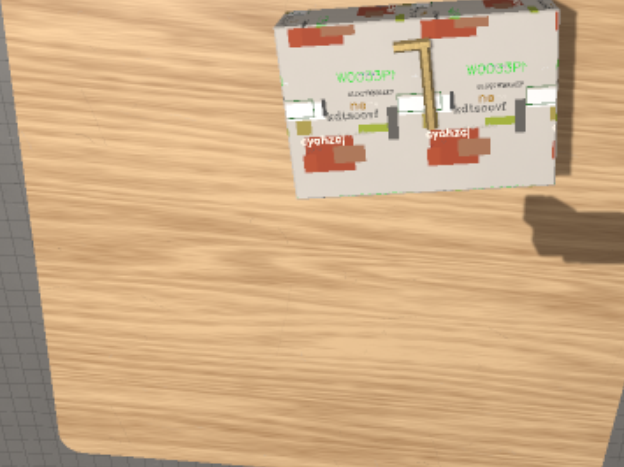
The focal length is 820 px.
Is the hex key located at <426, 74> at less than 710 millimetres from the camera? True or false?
True
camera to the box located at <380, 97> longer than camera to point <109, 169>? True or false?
False
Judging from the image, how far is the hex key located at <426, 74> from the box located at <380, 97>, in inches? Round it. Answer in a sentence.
The Euclidean distance from the hex key located at <426, 74> to the box located at <380, 97> measures 1 inch.
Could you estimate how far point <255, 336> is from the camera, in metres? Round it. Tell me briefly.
The depth of point <255, 336> is 0.46 metres.
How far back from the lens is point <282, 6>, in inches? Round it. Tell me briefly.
The range from the camera to point <282, 6> is 15 inches.
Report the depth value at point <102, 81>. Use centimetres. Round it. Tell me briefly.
Looking through the camera, point <102, 81> is about 41 centimetres away.
